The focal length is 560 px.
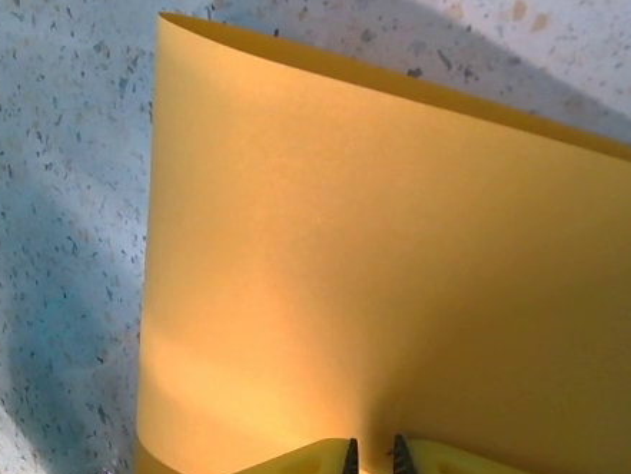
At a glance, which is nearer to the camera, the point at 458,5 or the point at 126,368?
the point at 458,5

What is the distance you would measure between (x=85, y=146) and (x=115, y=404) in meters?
0.066

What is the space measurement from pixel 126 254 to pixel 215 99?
2.19 inches

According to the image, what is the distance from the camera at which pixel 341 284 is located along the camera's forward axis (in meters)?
0.089

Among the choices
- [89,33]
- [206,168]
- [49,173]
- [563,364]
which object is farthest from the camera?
[49,173]

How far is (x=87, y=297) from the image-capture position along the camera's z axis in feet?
0.490

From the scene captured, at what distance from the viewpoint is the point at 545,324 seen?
0.230 feet

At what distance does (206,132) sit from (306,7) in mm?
27

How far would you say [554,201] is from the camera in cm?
6.6

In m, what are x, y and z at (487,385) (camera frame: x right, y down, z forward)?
(0.025, 0.021, 0.077)

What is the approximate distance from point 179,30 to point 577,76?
0.205 feet

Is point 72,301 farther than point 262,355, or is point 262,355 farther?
point 72,301

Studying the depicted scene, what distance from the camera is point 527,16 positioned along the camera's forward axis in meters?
0.070

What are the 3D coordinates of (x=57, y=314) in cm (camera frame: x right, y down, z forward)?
(-7.1, 2.2, 16.2)

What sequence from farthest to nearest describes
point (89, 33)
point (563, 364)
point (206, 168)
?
point (89, 33)
point (206, 168)
point (563, 364)

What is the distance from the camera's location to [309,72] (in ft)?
0.270

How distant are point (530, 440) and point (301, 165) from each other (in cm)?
5.3

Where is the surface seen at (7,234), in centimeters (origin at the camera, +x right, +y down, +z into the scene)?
(-9.0, -0.1, 17.4)

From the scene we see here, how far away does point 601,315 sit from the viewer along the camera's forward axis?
0.066 metres

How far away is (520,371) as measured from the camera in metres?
0.074

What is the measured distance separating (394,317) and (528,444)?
2.6cm

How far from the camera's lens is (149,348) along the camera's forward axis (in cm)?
12.7
